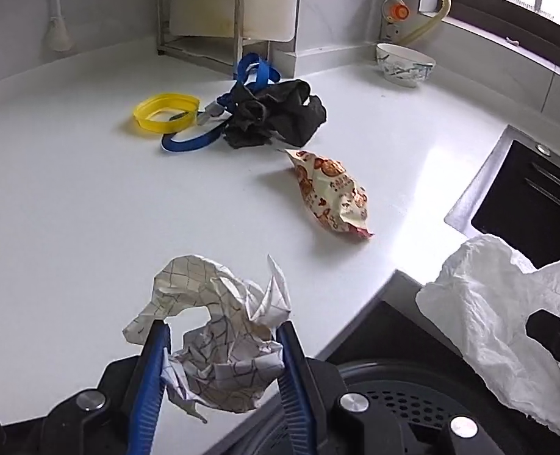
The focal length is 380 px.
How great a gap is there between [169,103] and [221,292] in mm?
371

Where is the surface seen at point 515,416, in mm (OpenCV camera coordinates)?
(214, 160, 249)

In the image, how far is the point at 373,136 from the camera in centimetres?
45.1

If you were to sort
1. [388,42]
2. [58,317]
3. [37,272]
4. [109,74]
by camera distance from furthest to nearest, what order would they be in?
[388,42] > [109,74] > [37,272] > [58,317]

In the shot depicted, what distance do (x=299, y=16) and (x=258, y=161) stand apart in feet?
1.054

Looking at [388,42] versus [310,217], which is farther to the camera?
[388,42]

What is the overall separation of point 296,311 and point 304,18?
50.2 centimetres

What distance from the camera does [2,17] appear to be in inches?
15.07

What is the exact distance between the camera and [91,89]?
1.608 ft

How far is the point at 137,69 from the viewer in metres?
0.568

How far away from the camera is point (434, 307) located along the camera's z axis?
0.520 ft

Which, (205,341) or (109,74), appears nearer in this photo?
(205,341)

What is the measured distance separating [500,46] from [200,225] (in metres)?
0.700

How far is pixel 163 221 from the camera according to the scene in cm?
28.5

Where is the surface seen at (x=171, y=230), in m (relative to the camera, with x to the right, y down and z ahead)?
(-0.083, 0.002, 0.278)

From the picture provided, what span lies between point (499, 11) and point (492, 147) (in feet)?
1.502

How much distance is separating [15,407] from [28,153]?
302 mm

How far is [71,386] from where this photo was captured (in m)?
0.171

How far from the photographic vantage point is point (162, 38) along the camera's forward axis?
621 millimetres

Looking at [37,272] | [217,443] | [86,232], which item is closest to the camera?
[217,443]

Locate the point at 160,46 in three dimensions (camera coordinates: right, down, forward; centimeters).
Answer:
(-21.6, -34.9, 62.8)

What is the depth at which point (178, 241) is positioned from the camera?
27.0 cm

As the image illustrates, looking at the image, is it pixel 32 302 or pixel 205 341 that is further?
pixel 32 302
